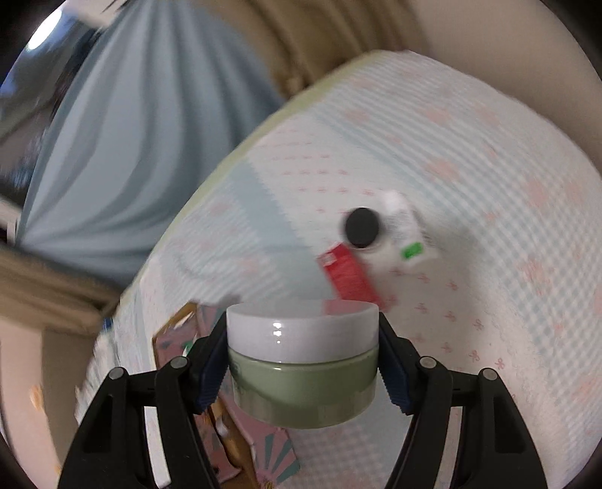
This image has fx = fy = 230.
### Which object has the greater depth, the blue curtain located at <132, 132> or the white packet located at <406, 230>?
blue curtain

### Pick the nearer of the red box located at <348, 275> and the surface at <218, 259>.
red box located at <348, 275>

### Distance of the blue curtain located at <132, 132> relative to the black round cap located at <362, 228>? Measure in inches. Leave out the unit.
30.4

